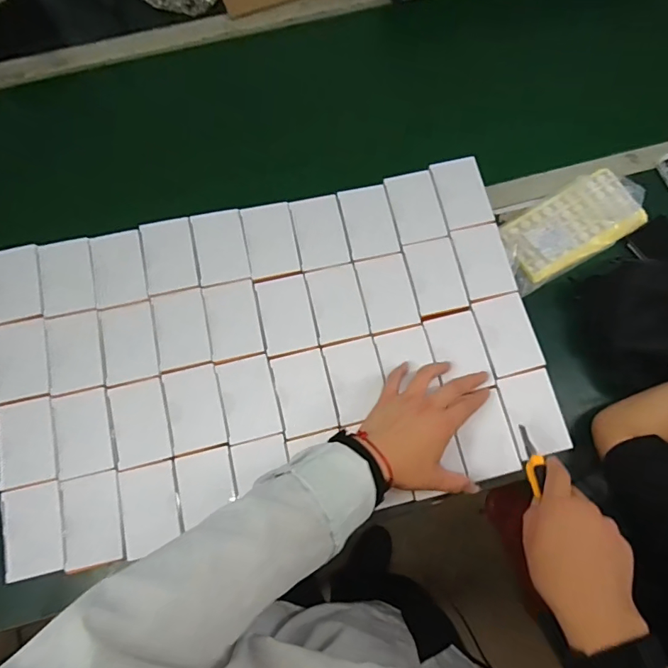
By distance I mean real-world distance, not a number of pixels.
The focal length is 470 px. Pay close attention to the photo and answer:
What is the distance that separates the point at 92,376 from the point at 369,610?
1.390 ft

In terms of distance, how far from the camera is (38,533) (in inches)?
21.00

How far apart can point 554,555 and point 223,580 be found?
0.26 m

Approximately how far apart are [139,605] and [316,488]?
0.14 m

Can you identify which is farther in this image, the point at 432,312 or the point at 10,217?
the point at 10,217

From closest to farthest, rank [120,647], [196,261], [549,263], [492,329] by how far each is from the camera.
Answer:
[120,647], [492,329], [196,261], [549,263]

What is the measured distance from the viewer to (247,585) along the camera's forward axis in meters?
0.32

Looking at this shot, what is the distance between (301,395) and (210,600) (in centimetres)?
28.2

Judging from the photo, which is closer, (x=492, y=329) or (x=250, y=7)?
(x=492, y=329)

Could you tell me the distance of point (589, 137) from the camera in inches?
49.98

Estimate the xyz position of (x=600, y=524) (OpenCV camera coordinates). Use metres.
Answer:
(0.227, 0.163, 0.373)

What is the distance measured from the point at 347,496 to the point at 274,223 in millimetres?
381

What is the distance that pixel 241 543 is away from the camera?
326 millimetres

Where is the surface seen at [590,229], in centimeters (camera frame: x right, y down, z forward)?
(39.7, -15.8, 71.3)

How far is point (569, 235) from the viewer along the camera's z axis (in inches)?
28.27

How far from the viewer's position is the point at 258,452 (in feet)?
1.76

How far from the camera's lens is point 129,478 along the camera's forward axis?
0.55m

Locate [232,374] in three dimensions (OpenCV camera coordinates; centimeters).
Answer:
(-12.0, 5.2, 57.4)

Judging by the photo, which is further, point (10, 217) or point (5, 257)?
point (10, 217)

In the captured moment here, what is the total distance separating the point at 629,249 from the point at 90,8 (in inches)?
40.22

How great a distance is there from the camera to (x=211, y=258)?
62.0 centimetres

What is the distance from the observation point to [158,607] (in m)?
0.28

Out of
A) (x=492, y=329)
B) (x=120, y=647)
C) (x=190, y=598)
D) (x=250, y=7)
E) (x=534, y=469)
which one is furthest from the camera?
(x=250, y=7)
